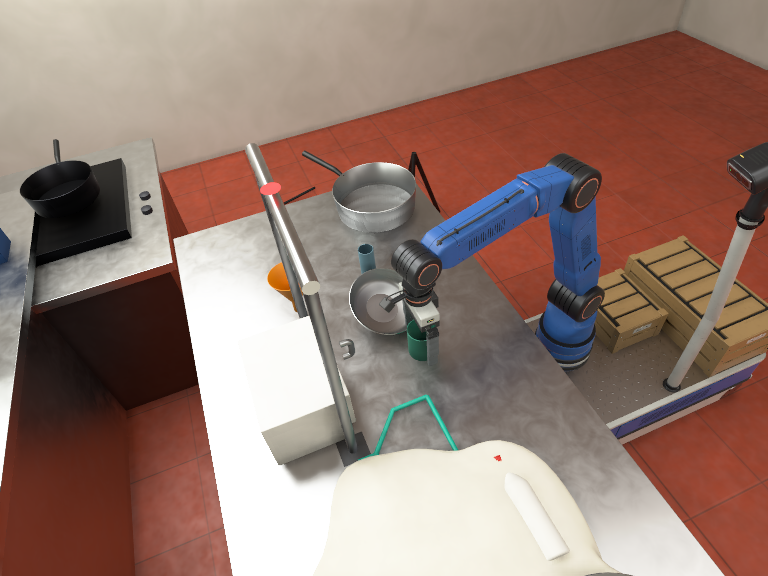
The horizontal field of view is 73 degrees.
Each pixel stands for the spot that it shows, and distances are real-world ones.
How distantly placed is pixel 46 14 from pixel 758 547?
401.2 cm

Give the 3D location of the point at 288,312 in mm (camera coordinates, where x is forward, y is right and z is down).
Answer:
(1495, -275, 70)

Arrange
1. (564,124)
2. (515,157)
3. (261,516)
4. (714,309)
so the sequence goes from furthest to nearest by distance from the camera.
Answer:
(564,124) > (515,157) > (714,309) > (261,516)

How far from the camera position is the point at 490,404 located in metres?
1.241

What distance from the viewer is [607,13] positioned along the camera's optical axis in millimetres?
4135

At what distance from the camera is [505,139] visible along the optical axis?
11.673ft

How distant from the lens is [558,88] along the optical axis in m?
3.980

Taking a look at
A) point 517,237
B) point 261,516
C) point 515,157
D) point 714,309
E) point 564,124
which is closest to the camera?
point 261,516

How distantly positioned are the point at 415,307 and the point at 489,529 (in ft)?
1.571

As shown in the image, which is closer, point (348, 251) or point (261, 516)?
point (261, 516)

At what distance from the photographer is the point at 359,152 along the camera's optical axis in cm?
359.7

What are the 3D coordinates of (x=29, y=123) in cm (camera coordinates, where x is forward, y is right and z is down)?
(312.0, -212.7, -98.7)

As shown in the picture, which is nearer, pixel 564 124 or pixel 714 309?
pixel 714 309

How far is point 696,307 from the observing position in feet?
6.160

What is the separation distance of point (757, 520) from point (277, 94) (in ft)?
11.259

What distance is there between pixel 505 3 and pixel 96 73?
2779 millimetres

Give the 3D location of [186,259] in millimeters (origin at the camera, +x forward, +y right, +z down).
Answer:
(1690, -642, -93)

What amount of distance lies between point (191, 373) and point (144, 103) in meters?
1.943

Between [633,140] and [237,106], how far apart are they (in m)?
2.650

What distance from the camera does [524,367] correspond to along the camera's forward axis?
51.34 inches

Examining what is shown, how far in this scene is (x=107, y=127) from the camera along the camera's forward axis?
10.826 feet

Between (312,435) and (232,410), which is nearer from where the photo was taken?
(312,435)

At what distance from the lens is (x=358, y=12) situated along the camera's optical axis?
11.189 feet
